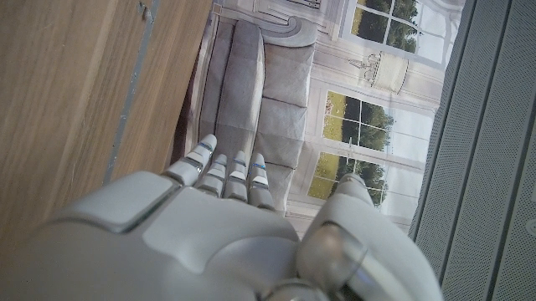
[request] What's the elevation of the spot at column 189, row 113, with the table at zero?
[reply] 2.4 cm.
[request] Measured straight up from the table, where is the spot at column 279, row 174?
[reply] 32.7 cm.
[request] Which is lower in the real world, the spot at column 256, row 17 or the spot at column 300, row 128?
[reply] The spot at column 256, row 17.
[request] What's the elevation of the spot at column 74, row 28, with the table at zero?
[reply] 0.0 cm.
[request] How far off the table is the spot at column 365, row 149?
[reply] 56.7 cm.
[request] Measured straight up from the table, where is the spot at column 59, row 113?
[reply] 0.0 cm.
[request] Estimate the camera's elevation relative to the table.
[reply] 17.1 cm.
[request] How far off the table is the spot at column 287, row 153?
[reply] 32.8 cm.
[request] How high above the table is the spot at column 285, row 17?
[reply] 20.9 cm.
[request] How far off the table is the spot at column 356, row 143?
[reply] 53.4 cm.
